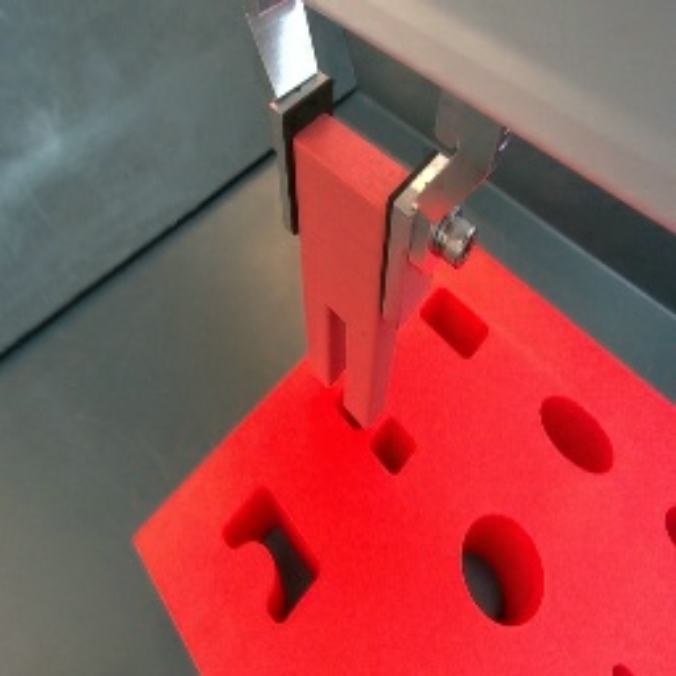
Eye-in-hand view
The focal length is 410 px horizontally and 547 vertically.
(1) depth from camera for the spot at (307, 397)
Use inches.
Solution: About 8.5 in.
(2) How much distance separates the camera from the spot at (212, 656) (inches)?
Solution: It's roughly 6.4 in from the lens.
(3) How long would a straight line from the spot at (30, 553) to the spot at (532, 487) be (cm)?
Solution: Around 26.7 cm, point to point.
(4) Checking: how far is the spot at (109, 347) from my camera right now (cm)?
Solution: Close to 28.7 cm.
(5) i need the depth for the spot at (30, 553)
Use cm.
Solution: Close to 22.7 cm.
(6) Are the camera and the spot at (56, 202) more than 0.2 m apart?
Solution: Yes.
